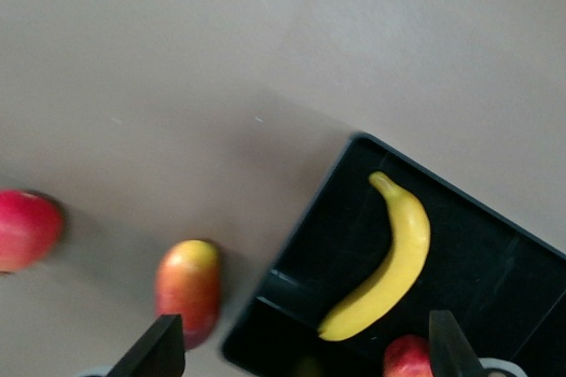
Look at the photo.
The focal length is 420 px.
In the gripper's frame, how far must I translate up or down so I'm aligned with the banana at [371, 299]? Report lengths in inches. Down by 3.9 in
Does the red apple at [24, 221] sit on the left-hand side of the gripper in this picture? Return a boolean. True
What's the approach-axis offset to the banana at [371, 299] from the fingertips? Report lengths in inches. 10.0 in
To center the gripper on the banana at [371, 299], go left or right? Right
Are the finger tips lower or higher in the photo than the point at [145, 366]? Higher
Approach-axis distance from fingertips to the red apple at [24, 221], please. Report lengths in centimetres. 23.0 cm
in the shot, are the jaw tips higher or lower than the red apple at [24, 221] Lower
